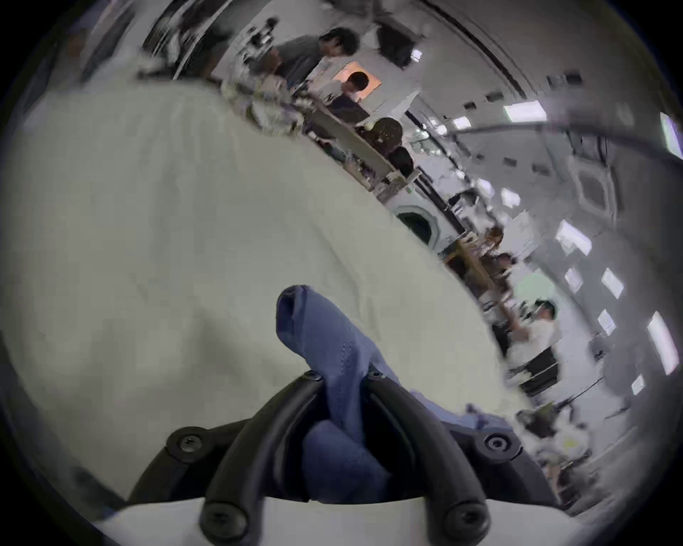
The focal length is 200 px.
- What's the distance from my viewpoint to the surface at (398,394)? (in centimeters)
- 7.1 centimeters
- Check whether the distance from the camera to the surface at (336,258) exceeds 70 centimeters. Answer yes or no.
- No
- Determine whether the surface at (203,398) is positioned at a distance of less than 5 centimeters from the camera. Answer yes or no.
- No
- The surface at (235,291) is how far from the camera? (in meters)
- 0.193 meters
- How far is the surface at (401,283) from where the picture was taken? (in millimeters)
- 477 millimeters
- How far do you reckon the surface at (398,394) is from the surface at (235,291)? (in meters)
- 0.184 meters
